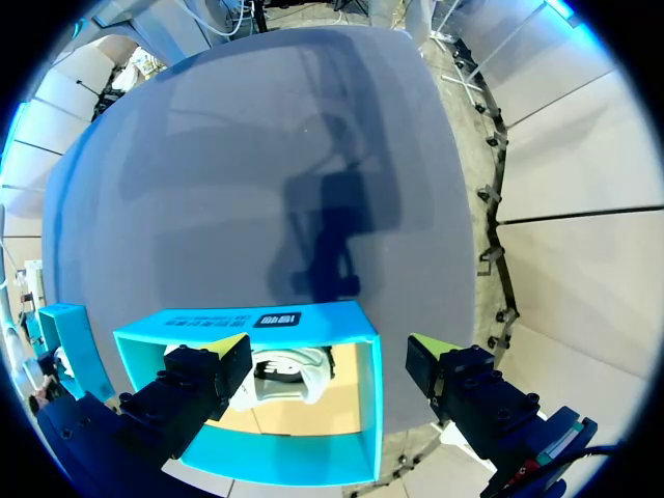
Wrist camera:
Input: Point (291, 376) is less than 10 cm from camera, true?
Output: no
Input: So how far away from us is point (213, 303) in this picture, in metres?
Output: around 0.330 m
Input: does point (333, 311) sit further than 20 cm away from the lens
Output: yes
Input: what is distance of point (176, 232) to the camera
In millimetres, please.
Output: around 325 mm
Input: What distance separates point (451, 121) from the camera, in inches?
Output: around 44.4 in
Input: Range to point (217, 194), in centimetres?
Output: around 32.6 cm
